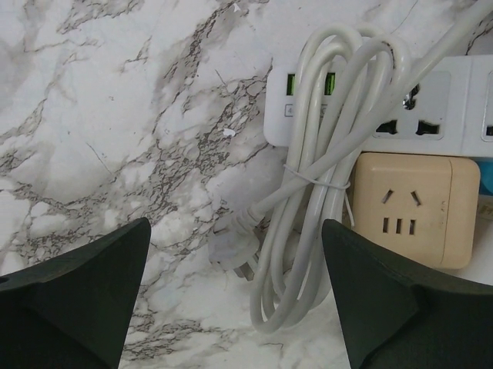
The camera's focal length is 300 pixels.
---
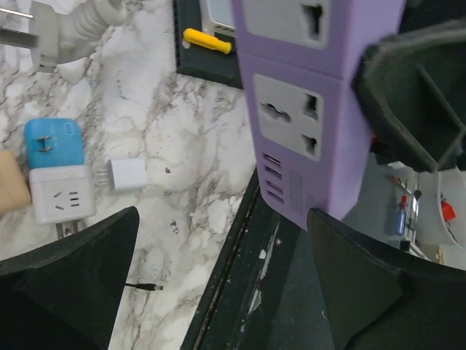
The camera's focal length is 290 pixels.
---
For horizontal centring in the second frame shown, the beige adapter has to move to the right.
